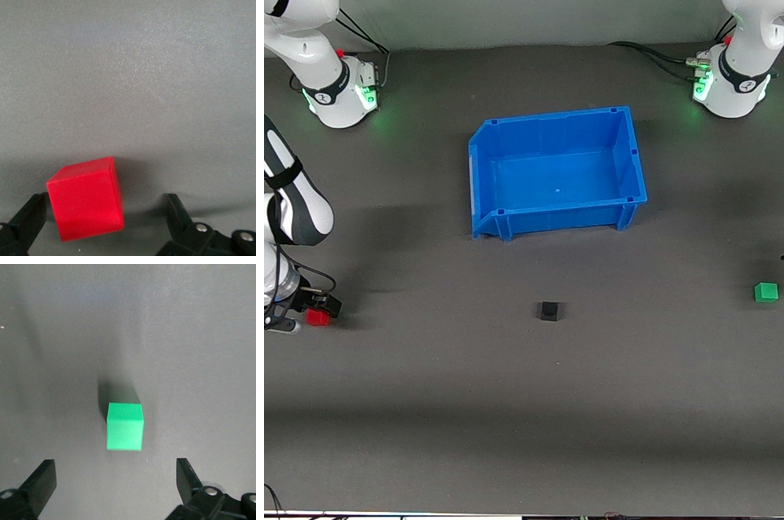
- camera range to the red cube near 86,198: 0.10 m.
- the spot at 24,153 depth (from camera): 0.14 m.
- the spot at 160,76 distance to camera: 0.14 m.
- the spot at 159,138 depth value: 0.14 m.
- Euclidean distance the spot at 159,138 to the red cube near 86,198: 0.07 m.
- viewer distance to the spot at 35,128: 0.14 m.
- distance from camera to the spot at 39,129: 0.14 m.
